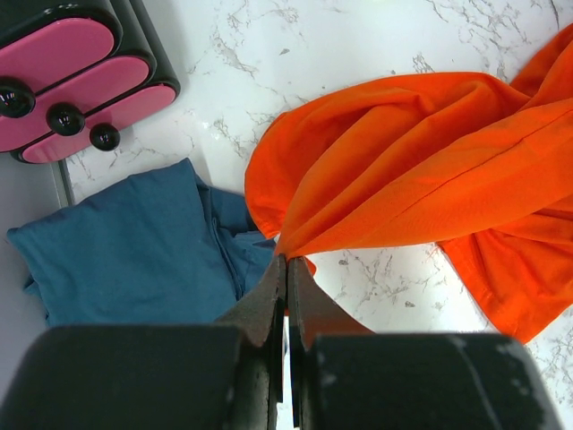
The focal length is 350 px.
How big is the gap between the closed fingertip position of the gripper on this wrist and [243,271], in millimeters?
234

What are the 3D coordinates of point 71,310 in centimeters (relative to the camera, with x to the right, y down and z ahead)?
(-24.0, 10.2, 37.8)

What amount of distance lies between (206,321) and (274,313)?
313 mm

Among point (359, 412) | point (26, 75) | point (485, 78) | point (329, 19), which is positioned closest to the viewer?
point (359, 412)

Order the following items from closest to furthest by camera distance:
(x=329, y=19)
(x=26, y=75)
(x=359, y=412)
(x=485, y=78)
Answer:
(x=359, y=412) → (x=26, y=75) → (x=485, y=78) → (x=329, y=19)

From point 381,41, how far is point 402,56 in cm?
2.9

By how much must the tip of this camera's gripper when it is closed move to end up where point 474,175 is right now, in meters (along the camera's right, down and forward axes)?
(0.125, -0.046, 0.086)

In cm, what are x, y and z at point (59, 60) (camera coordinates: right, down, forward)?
(-17.8, -12.0, 26.6)

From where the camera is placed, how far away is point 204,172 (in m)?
0.41

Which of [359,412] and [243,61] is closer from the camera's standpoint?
[359,412]

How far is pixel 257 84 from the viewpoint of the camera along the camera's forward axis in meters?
0.40

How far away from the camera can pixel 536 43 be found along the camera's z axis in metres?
0.38

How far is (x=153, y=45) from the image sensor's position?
1.157 ft

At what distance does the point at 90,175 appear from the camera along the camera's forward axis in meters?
0.42

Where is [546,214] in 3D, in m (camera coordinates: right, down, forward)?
(0.265, -0.002, 0.361)

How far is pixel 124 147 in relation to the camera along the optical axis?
0.41 m

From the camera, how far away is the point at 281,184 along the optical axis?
1.171 feet

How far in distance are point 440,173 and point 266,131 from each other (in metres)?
0.20

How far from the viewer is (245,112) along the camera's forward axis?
404mm

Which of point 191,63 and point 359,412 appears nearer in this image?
point 359,412

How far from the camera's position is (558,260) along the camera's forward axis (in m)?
0.35

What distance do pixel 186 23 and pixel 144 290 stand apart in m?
0.31

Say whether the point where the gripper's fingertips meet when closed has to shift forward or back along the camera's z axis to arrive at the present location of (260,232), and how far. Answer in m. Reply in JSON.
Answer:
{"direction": "forward", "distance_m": 0.208}

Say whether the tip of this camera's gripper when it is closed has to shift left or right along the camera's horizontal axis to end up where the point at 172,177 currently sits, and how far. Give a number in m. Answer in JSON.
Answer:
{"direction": "left", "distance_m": 0.122}

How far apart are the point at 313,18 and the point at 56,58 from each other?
0.27m

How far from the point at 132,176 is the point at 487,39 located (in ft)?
1.37
